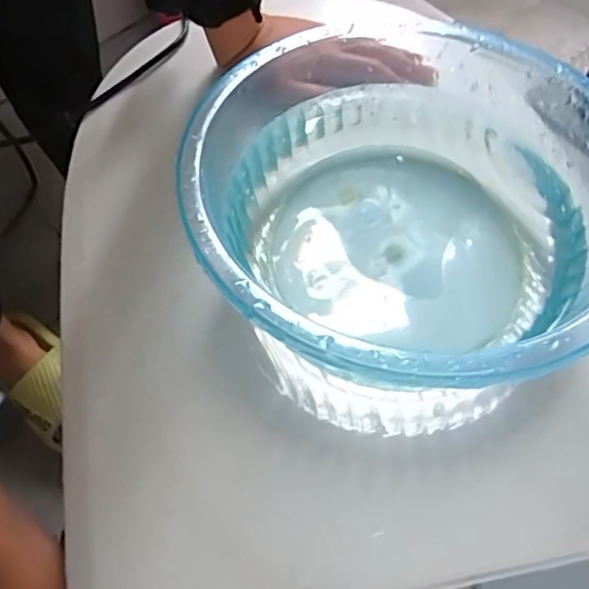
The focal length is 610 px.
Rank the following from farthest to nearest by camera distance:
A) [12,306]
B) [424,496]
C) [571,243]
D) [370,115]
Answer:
[12,306], [370,115], [571,243], [424,496]

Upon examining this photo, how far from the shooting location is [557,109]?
1.153ft

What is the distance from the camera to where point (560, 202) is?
1.176ft

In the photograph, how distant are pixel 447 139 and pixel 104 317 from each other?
24.4 centimetres

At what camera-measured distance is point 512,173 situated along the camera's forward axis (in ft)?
1.25

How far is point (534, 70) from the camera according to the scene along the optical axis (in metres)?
0.35

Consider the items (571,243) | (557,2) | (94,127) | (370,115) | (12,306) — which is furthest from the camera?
(557,2)

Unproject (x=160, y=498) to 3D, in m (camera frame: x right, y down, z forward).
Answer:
(-0.066, 0.100, 0.298)

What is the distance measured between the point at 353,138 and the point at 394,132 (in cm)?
3.0

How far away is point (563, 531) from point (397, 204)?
0.20 metres

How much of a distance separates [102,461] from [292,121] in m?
0.23

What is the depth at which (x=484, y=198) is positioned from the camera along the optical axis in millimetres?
385

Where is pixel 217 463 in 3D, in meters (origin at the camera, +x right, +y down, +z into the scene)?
(-0.039, 0.086, 0.308)

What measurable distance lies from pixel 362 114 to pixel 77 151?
20.1 centimetres

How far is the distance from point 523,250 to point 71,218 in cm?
28.5

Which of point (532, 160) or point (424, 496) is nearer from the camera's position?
point (424, 496)

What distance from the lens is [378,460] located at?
31.6 cm

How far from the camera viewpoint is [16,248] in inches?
32.58

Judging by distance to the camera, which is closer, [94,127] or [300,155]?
[300,155]

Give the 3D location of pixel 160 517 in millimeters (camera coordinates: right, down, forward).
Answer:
(-65, 108, 294)

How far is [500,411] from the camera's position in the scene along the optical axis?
1.097ft

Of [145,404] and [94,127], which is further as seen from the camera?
[94,127]

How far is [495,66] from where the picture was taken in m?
0.37
